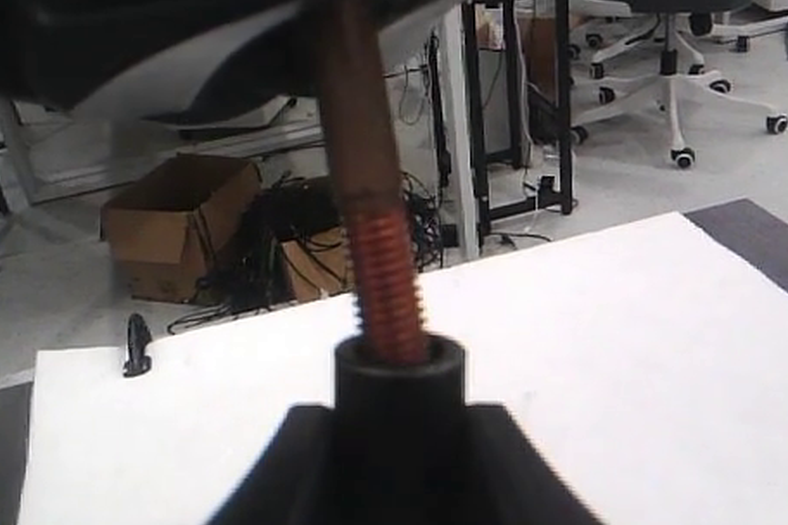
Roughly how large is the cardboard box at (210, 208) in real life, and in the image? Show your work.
True span ≈ 42.3 cm
Edge pixels: (121, 269), (258, 176)
Span in pixels = √((258 - 121)² + (269 - 176)²) = 166 px
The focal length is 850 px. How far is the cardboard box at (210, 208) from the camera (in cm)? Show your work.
Depth = focal length · true span / span in pixels = 850 · 42.3 / 166 = 216.6 cm
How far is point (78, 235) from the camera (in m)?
2.579
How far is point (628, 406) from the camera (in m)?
0.596
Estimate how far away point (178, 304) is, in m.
2.127
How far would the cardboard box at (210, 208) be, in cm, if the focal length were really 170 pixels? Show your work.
Depth = focal length · true span / span in pixels = 170 · 42.3 / 166 = 43.3 cm
